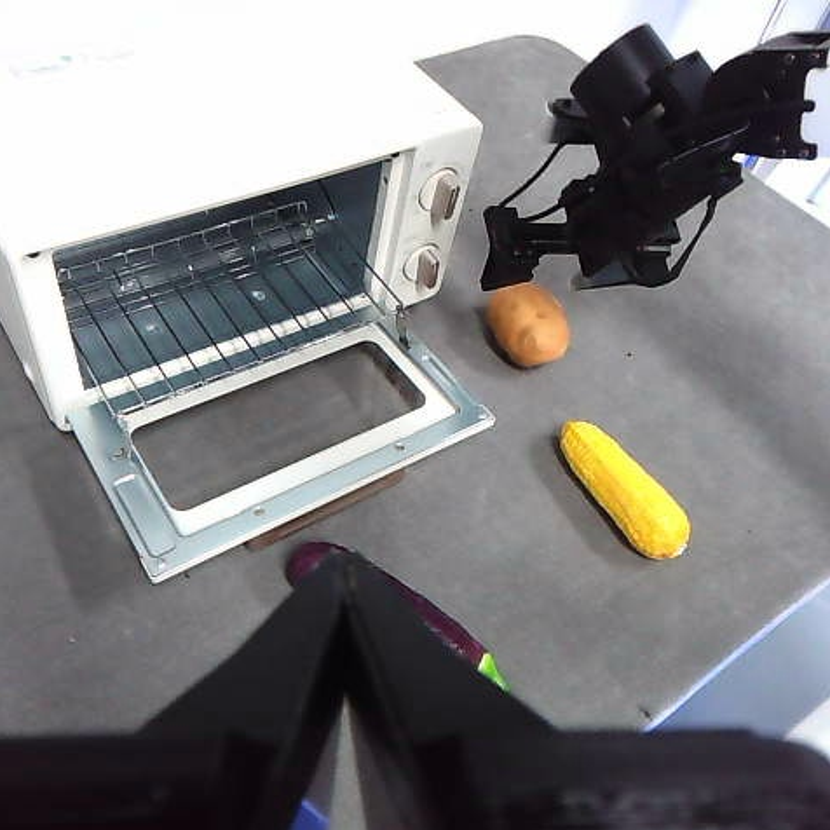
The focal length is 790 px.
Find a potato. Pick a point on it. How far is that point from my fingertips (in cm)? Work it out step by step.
Where the fingertips would meet: at (349, 609), depth ≈ 12.3 cm
Potato: at (525, 314), depth ≈ 69.2 cm
Forward = object depth − fingertip depth = 69.2 − 12.3 = 56.9 cm
Right of the fingertips ≈ 15.9 cm
Down from the fingertips ≈ -12.1 cm
Total distance = √(forward² + right² + down²) = √(56.9² + 15.9² + (-12.1)²) = 60.3 cm
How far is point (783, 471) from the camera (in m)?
0.68
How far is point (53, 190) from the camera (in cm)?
48.9
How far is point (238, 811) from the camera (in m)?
0.06
